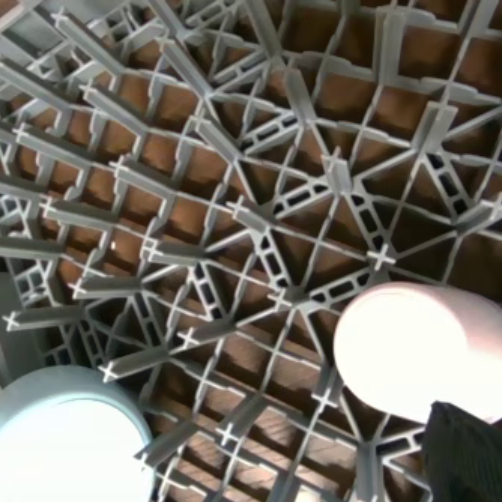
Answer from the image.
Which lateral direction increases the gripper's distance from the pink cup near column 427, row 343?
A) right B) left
B

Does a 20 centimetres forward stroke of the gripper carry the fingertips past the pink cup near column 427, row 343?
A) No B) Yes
B

